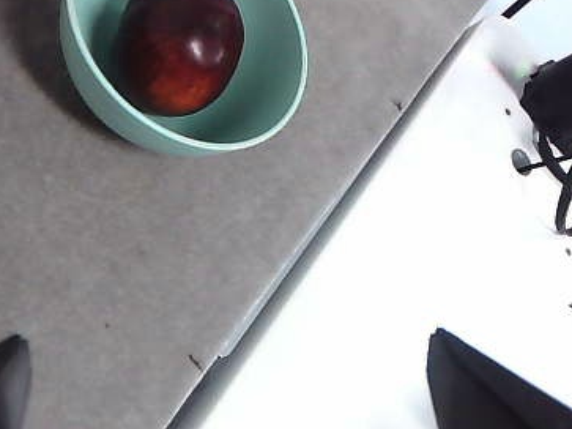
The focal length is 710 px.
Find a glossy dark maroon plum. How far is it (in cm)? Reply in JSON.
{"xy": [182, 24], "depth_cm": 31.1}
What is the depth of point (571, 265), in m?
0.499
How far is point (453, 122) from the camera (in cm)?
47.8
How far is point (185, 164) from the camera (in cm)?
36.1
